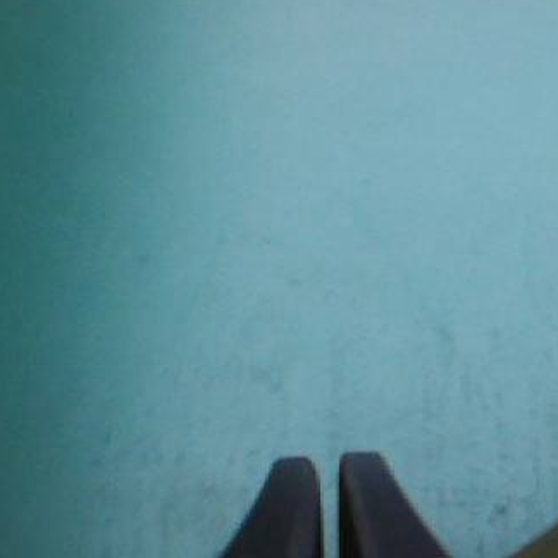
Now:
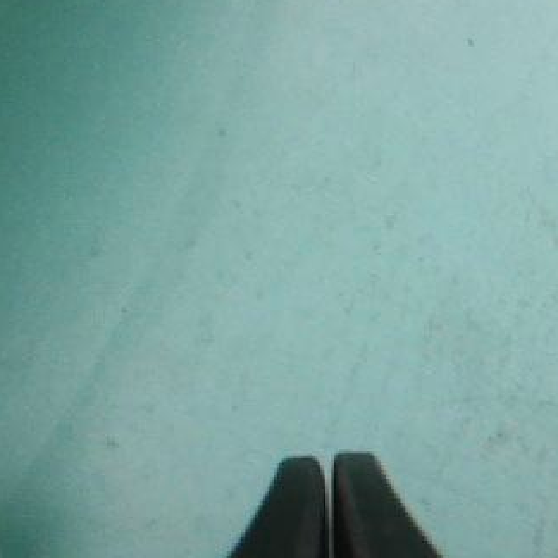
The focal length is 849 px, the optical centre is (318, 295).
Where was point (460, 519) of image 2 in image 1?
out of view
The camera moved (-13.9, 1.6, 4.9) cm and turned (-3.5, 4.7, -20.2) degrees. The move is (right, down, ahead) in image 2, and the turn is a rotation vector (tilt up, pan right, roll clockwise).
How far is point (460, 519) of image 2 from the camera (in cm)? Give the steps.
Same point in image 1: out of view, so can't triangulate
Estimated depth ~ 23.7 cm
